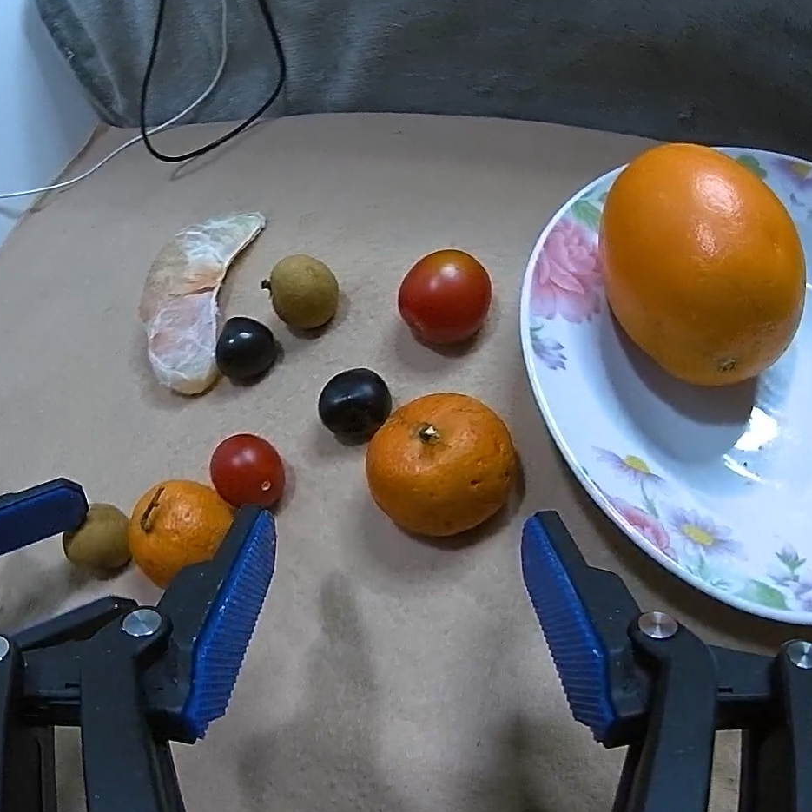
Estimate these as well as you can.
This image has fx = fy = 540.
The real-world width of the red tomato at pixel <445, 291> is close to 3.1cm.
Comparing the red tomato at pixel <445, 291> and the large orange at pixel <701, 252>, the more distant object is the red tomato.
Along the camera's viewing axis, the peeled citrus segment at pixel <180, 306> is 21.3cm out.
